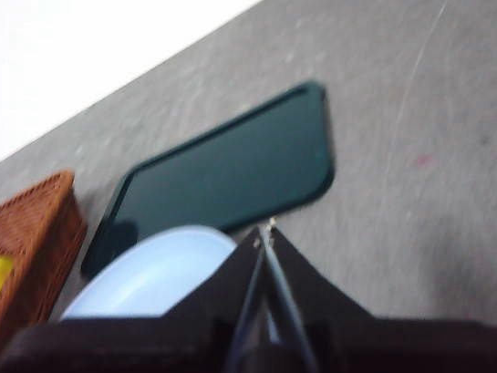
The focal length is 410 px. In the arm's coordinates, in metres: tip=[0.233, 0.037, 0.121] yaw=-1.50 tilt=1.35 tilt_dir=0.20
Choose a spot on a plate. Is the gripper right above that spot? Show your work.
Plate: at (148, 278)
Going straight down, the gripper lands: below the picture
Offset right in the picture: about -0.160 m
Offset up in the picture: about 0.120 m
Picture right, in the arm's axes = (cos(yaw), sin(yaw)) = (cos(-1.50), sin(-1.50)) = (0.071, -0.997)
Picture up, in the arm's axes = (-sin(yaw), cos(yaw)) = (0.997, 0.071)
Move = offset right * picture right + offset up * picture up = -0.160 * (0.071, -0.997) + 0.120 * (0.997, 0.071) = (0.108, 0.168) m
Goal = tip + move = (0.233, 0.037) + (0.108, 0.168) = (0.341, 0.205) m
Length of the move = sqrt(0.108^2 + 0.168^2) = 0.200 m
Lined up (within 0.02 m)? 0.200 >= 0.02, so no
